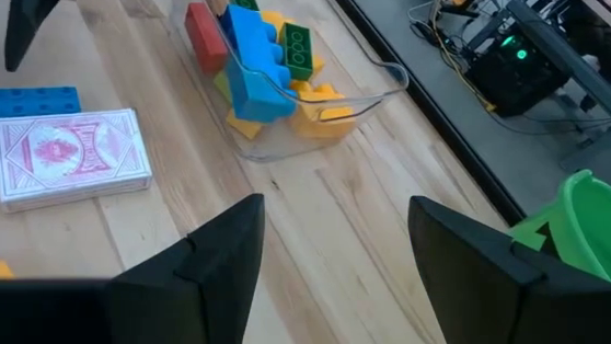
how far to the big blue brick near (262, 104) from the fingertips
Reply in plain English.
The gap is 228 mm.
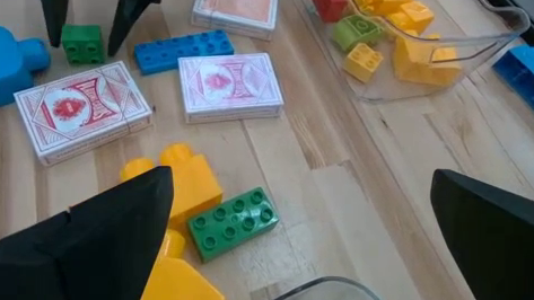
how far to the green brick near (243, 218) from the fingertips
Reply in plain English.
The gap is 184 mm.
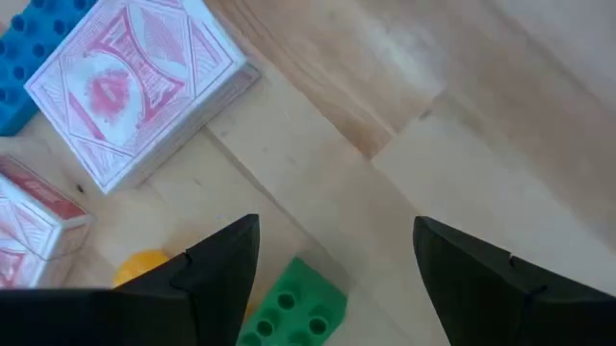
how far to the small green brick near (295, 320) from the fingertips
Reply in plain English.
The gap is 52 mm.
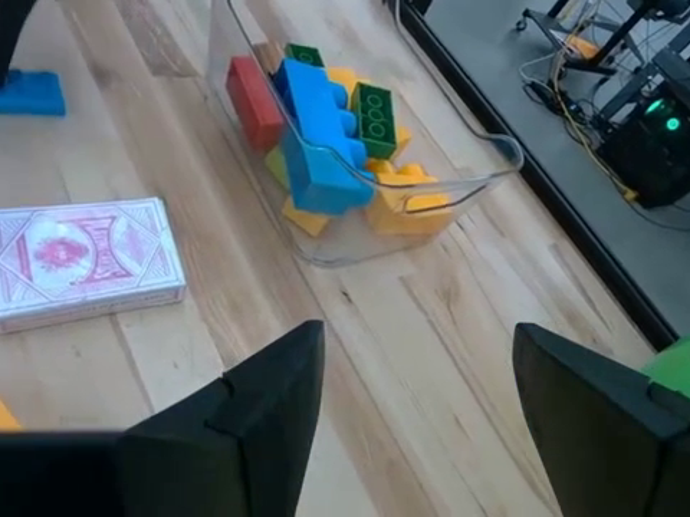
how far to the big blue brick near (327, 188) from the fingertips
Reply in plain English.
The gap is 225 mm.
